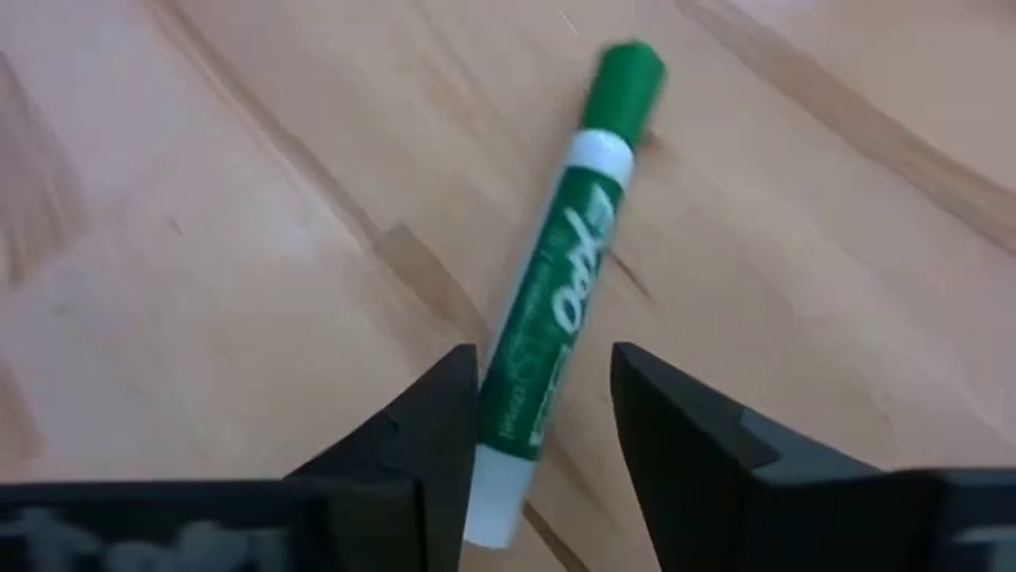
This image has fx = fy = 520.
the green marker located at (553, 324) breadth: 16 mm
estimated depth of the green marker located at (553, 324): 108 mm
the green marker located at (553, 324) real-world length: 118 mm
